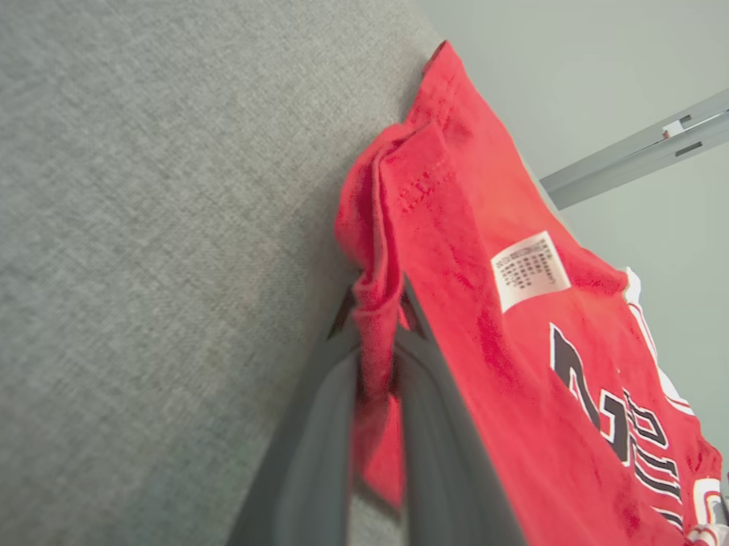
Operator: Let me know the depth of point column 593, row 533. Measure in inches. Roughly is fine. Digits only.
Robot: 6
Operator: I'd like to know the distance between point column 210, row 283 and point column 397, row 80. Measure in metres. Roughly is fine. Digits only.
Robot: 0.15
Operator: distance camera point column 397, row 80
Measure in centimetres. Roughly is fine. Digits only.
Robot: 19
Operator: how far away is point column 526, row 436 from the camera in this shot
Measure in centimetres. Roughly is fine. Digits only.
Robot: 15
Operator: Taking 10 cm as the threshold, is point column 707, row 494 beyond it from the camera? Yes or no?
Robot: Yes.
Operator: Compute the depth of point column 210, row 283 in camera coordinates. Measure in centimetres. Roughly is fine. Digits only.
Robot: 9
